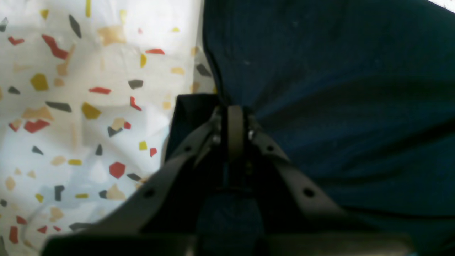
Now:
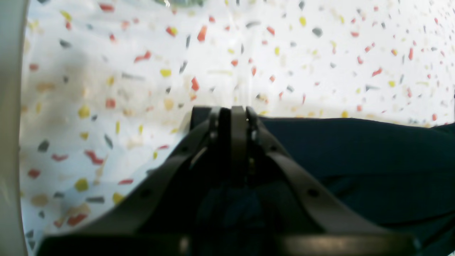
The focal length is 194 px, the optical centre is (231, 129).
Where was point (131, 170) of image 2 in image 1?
[107, 76]
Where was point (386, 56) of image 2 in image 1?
out of view
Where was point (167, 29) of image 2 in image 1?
out of view
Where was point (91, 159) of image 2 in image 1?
[51, 48]
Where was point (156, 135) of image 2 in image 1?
[146, 29]
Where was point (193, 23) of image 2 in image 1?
out of view
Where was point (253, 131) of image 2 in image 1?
on the gripper
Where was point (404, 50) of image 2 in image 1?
out of view
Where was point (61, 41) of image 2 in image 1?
out of view
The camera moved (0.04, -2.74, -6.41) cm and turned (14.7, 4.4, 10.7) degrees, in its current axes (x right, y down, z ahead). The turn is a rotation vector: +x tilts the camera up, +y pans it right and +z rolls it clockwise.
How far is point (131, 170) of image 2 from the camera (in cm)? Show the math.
Same point in image 1: (107, 76)
Lens distortion: small
With the camera's turn undone = (107, 76) rotated by (-14.7, -4.4, -10.7) degrees = (85, 151)
Shift in x = 85 - 131 = -46 px
Pixels from centre = 85 - 231 = -146 px
Depth = (focal length * move right - pixels from centre * move ahead) / shift = (194 * 0.04 - (-146) * (-6.41)) / (-46) = (7.76 - 935.86) / (-46) = -928.1 / (-46) = 20.2 cm
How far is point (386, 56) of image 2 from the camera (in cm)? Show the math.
Same point in image 1: out of view, so can't triangulate
Depth by eye: about 27.9 cm
